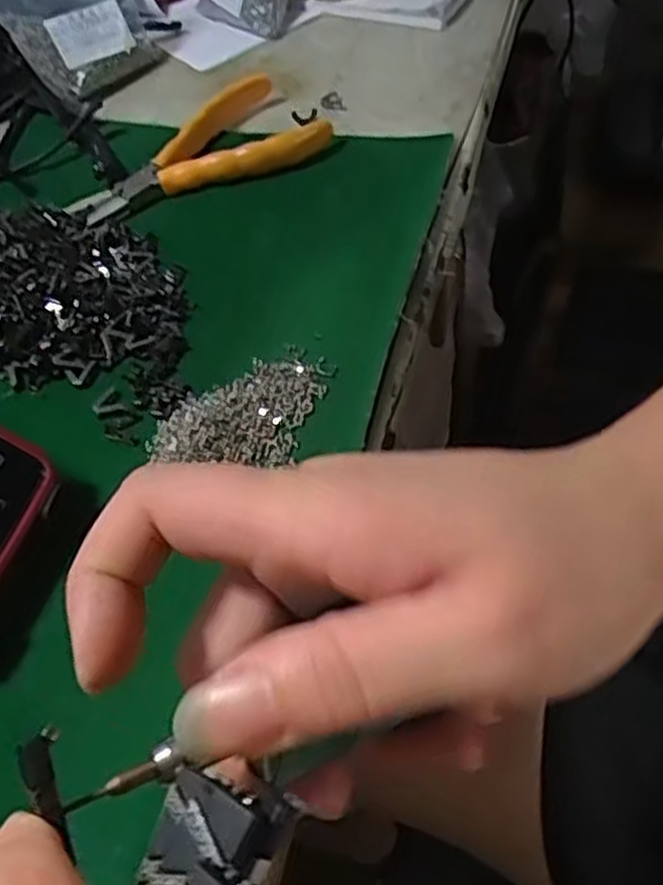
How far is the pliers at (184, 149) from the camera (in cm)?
44.0
